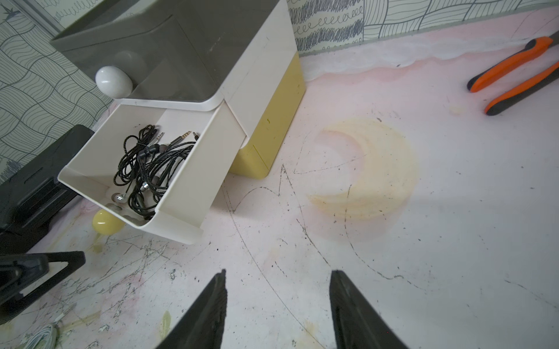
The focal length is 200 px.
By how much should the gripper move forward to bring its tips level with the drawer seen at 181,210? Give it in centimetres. 7.9 centimetres
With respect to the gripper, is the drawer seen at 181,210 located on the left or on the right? Left
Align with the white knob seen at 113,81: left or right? Left
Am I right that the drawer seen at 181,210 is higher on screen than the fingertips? Yes
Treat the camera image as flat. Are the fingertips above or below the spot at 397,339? Above
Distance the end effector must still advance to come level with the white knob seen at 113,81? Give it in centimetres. 14.0 centimetres
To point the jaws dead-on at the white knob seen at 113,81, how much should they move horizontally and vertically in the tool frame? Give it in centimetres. 15.9 centimetres to the left; 7.5 centimetres up
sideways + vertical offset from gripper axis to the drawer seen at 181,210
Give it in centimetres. 8.7 centimetres to the left; 2.0 centimetres down
